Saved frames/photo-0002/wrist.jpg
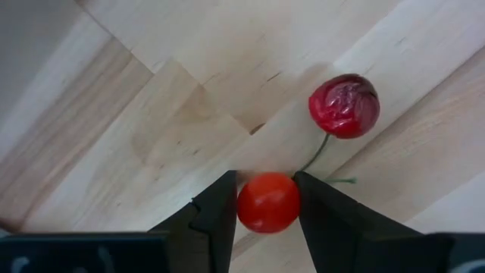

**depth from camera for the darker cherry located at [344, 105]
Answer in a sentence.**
I'd estimate 0.077 m.

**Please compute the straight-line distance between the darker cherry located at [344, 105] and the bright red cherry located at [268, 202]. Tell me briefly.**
~0.043 m

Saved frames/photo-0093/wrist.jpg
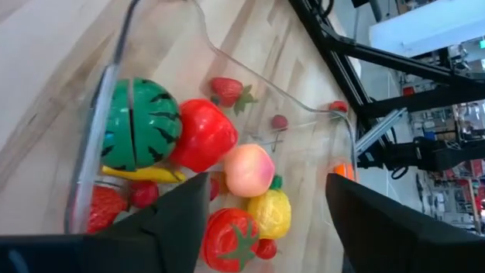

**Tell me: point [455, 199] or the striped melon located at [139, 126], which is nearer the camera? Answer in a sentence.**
The striped melon located at [139, 126] is nearer.

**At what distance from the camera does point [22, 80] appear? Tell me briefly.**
0.158 m or so.

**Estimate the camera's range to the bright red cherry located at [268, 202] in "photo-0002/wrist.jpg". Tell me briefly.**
0.091 m or so.

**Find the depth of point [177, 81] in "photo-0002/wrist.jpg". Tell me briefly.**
0.092 m.

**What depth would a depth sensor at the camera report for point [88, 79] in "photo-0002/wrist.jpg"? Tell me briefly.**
Roughly 0.091 m.

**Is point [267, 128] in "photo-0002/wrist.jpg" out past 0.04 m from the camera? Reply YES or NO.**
YES

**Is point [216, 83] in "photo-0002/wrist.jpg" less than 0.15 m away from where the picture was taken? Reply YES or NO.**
YES

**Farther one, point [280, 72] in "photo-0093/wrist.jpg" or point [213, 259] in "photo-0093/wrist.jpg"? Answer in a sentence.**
It would be point [280, 72] in "photo-0093/wrist.jpg".

